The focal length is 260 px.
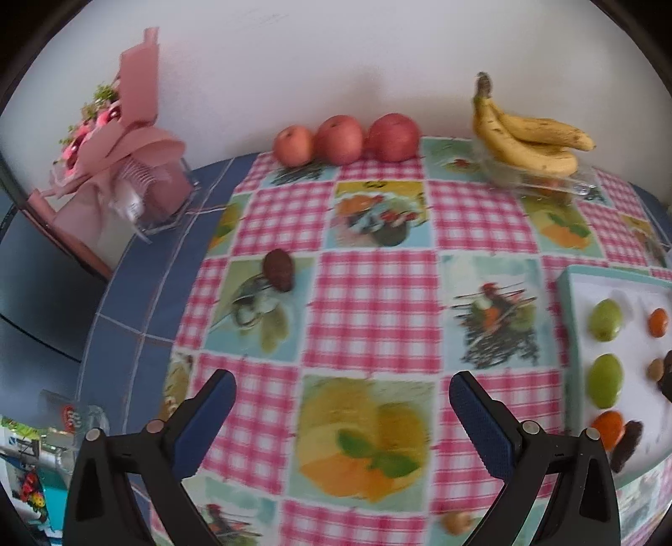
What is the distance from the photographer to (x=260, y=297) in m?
0.260

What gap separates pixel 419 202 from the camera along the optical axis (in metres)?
0.273

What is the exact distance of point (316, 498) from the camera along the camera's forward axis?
6.31 inches

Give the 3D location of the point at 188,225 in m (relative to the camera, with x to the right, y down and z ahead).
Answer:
(-0.246, -0.113, 0.356)

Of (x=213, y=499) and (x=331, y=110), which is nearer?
(x=213, y=499)

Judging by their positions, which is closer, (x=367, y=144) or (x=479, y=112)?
(x=479, y=112)

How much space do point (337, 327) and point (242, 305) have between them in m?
0.107

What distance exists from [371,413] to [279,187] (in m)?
0.310

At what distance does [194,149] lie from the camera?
1.374 feet

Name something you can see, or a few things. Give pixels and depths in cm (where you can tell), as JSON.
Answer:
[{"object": "dark brown fruit", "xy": [277, 269], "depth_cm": 23.9}, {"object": "tray", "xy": [566, 303]}, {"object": "pink bouquet", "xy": [122, 142]}, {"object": "small brown fruit", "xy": [457, 522]}, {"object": "clear plastic dish", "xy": [542, 180]}]

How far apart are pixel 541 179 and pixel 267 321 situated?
350mm

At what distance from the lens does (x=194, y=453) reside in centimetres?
6.3

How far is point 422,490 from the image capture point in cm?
14.9

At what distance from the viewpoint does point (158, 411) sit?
0.717ft

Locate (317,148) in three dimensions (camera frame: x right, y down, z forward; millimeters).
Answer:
(-32, -212, 326)

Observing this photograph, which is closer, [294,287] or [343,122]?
[294,287]

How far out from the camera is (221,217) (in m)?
0.336

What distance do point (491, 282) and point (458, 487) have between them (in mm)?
185
